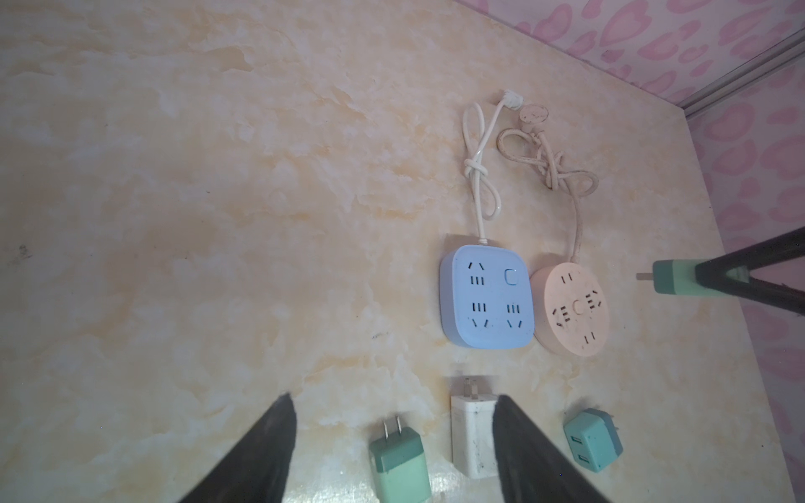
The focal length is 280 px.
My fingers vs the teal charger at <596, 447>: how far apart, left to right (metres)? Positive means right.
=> 0.216
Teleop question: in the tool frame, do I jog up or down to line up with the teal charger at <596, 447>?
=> down
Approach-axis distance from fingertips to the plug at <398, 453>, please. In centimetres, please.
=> 7.3
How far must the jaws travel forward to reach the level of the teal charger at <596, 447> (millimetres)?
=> 112
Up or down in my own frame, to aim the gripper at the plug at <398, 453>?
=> down
